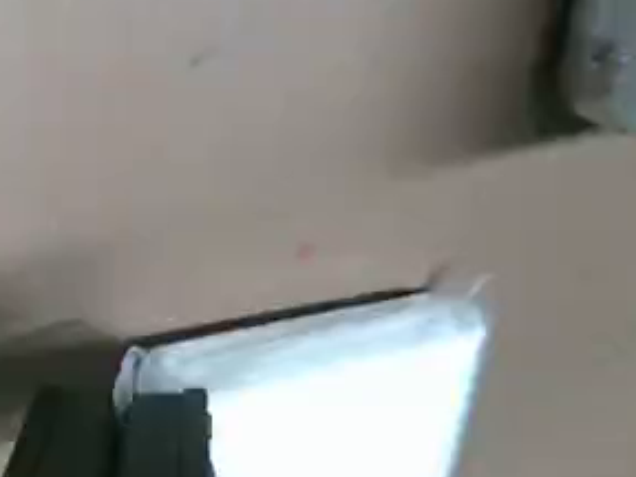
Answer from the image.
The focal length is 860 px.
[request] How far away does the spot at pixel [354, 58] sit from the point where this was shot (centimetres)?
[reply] That's 18.7 centimetres.
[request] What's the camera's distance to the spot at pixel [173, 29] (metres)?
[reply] It's roughly 0.156 metres from the lens.
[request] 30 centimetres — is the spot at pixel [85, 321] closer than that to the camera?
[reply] yes
